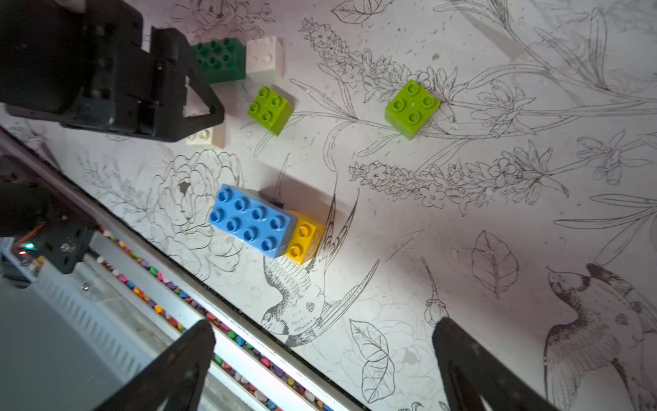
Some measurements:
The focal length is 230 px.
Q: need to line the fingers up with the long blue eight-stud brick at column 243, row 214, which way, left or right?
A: Left, as far as I can tell.
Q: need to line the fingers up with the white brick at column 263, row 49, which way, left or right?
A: Left, as far as I can tell.
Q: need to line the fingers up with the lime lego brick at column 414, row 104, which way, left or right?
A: Right, as far as I can tell.
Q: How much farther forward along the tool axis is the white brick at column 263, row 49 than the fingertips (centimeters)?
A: 20.3 centimeters or so.
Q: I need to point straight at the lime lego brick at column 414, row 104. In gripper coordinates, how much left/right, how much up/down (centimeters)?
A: Move 7.4 centimeters to the right and 6.9 centimeters up.
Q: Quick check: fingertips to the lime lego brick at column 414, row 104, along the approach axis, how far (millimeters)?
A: Around 142 millimeters to go.
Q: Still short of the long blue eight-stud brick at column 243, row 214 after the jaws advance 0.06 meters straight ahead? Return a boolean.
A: True
